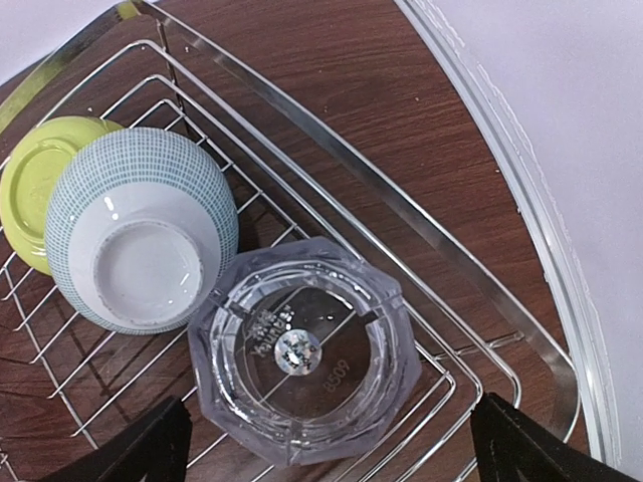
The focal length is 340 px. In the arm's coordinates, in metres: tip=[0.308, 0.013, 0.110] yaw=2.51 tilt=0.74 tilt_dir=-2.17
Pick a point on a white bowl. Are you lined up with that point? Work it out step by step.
White bowl: pixel (136, 231)
Where the gripper would land, going straight down: (331, 421)
Offset right in the image ≈ -0.073 m
Offset up in the image ≈ 0.063 m
Image right, in the arm's axes = (cos(yaw), sin(yaw)) = (cos(2.51), sin(2.51)) = (-0.807, 0.590)
Image up, in the arm's axes = (-sin(yaw), cos(yaw)) = (-0.590, -0.807)
Move = offset right * image right + offset up * image up = -0.073 * (-0.807, 0.590) + 0.063 * (-0.590, -0.807) = (0.022, -0.094) m
Goal = tip + move = (0.308, 0.013) + (0.022, -0.094) = (0.330, -0.081) m
Length of the move = sqrt(0.022^2 + (-0.094)^2) = 0.097 m
Lined up (within 0.02 m)? 0.097 >= 0.02, so no
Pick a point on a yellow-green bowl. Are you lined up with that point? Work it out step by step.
Yellow-green bowl: pixel (40, 181)
Where the gripper would land, going straight down: (331, 421)
Offset right in the image ≈ -0.160 m
Offset up in the image ≈ 0.100 m
Image right, in the arm's axes = (cos(yaw), sin(yaw)) = (cos(2.51), sin(2.51)) = (-0.807, 0.590)
Image up, in the arm's axes = (-sin(yaw), cos(yaw)) = (-0.590, -0.807)
Move = offset right * image right + offset up * image up = -0.160 * (-0.807, 0.590) + 0.100 * (-0.590, -0.807) = (0.070, -0.175) m
Goal = tip + move = (0.308, 0.013) + (0.070, -0.175) = (0.378, -0.162) m
Length of the move = sqrt(0.070^2 + (-0.175)^2) = 0.188 m
Lined up (within 0.02 m)? 0.188 >= 0.02, so no
